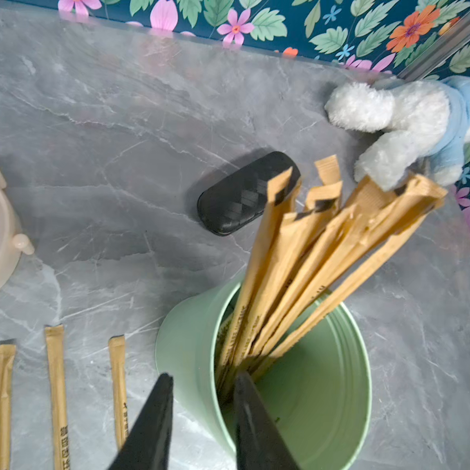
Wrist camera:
Give the sideways direction in the photo in which the black case @ (x=232, y=203) must be moved to align with the gripper. Answer in JSON. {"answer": "left"}
Would the gripper fingertips undershoot the black case @ (x=232, y=203) given a forward move of 0.1 m? Answer in JSON. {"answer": true}
